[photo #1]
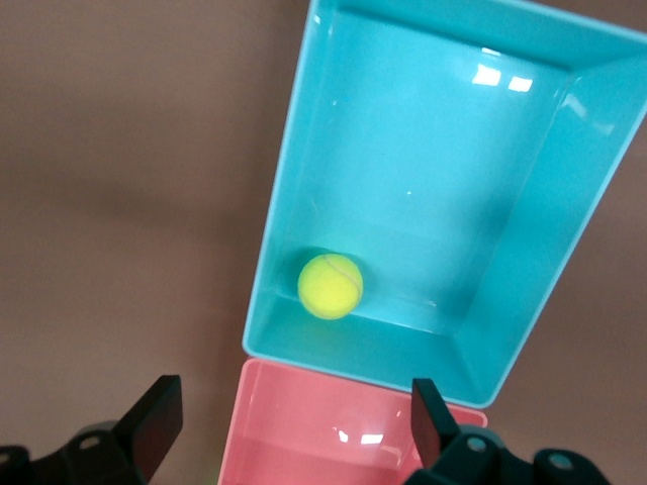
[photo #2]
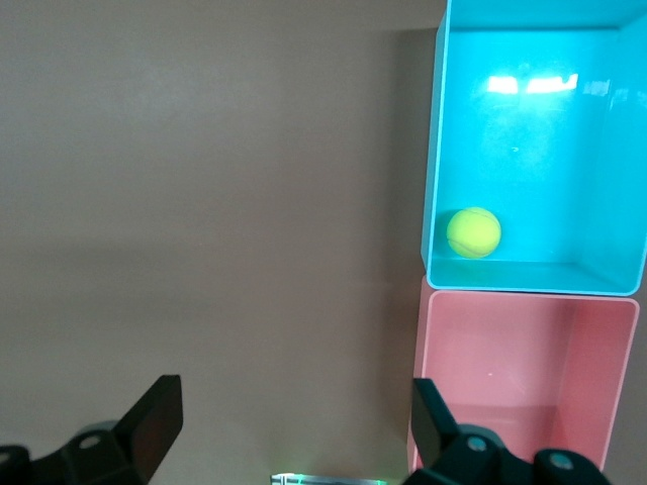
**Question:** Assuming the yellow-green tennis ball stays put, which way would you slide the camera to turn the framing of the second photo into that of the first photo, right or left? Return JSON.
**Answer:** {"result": "right"}

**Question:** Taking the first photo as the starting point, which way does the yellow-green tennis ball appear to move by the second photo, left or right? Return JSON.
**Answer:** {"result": "right"}

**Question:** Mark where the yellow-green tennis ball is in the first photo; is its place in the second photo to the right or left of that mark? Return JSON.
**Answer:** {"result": "right"}

